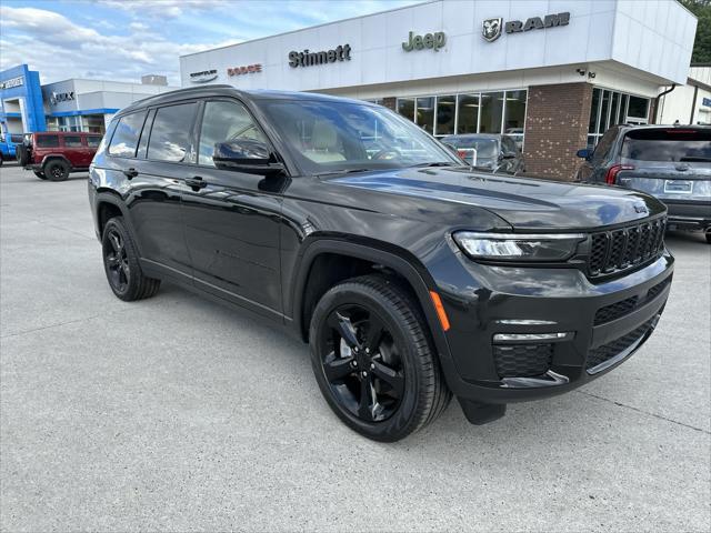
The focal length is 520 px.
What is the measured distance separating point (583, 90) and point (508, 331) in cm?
1591

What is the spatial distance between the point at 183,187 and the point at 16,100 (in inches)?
2336

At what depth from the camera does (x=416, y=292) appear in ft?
7.65

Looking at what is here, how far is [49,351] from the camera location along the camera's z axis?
3873mm

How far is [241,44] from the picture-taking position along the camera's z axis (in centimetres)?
2544

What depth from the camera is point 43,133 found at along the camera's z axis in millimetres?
21250

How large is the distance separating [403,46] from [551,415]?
18302 millimetres

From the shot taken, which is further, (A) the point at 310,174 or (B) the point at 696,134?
(B) the point at 696,134

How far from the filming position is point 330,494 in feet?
7.63

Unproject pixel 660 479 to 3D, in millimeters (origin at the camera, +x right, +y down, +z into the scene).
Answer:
(1428, 996, 2420)

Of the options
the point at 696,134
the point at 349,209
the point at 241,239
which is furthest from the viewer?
the point at 696,134

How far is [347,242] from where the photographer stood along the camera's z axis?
2.58m

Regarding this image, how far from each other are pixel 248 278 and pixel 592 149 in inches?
286

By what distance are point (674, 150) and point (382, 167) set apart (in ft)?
18.3

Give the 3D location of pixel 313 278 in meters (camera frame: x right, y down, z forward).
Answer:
(-0.23, 0.07, 2.88)

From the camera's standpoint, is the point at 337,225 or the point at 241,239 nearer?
the point at 337,225

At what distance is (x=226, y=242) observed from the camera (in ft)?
11.3

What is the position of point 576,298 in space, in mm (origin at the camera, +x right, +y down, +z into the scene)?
(898, 129, 2104)

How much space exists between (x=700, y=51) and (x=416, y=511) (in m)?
62.0

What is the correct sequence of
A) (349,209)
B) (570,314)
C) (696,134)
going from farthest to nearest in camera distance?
(696,134) → (349,209) → (570,314)

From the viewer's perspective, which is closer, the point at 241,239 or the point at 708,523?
the point at 708,523

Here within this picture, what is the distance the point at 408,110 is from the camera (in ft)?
67.9

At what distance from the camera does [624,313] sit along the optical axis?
2369 mm
